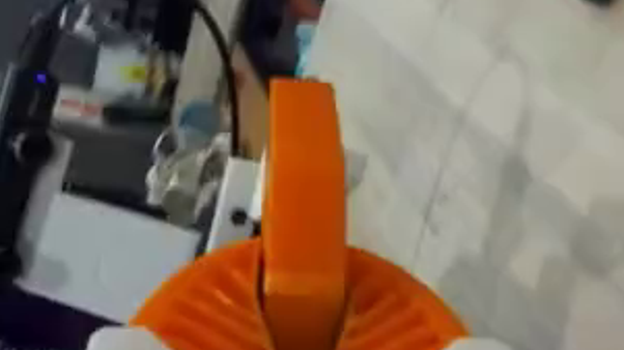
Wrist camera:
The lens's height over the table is 0.260m.
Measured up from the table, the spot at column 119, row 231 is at 0.230m.
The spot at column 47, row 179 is 0.270m above the table.
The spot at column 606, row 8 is 0.000m above the table.
